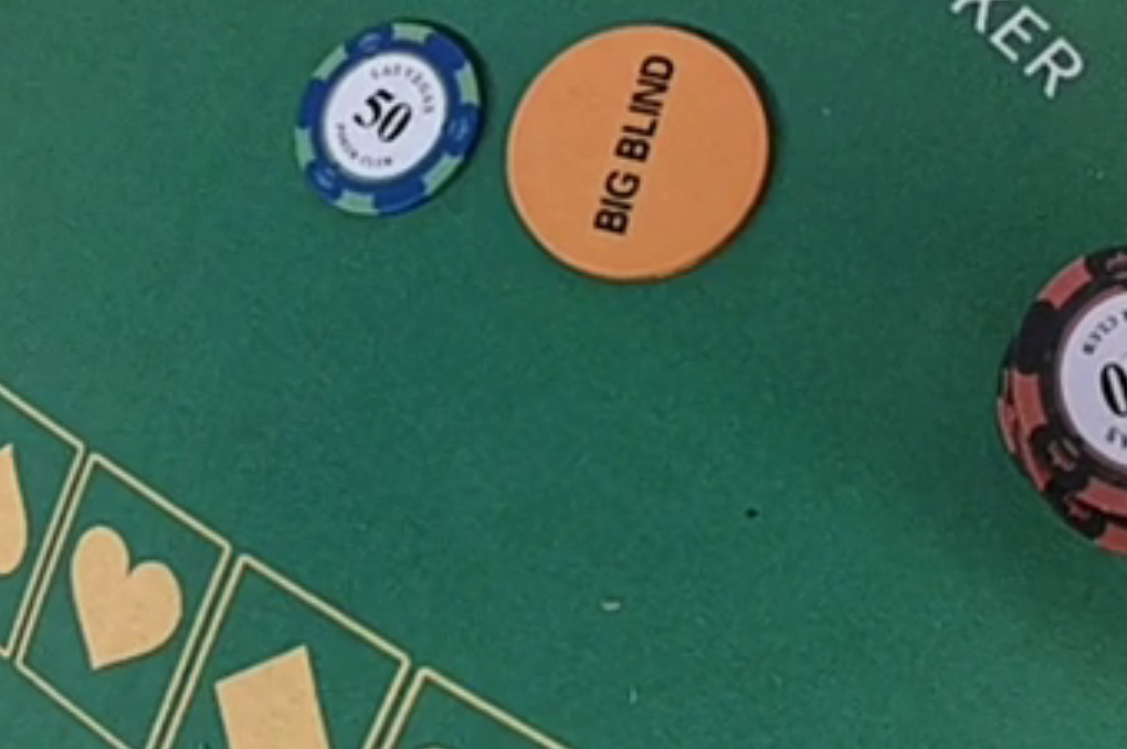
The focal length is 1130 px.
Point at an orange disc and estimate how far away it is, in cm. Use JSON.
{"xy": [638, 134], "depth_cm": 20.0}
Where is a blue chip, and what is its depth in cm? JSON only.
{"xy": [389, 124], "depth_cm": 21.0}
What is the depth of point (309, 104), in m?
0.21
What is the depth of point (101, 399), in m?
0.23
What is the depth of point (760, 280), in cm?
19.9
